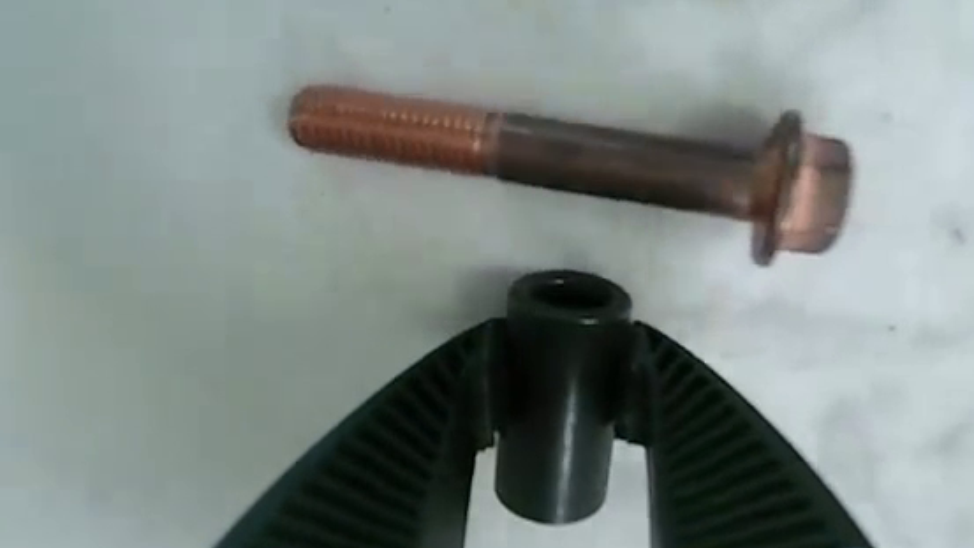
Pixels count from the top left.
the short black sleeve len = 42 mm.
width across the short black sleeve = 19 mm.
the copper bolt depth from viewpoint = 124 mm.
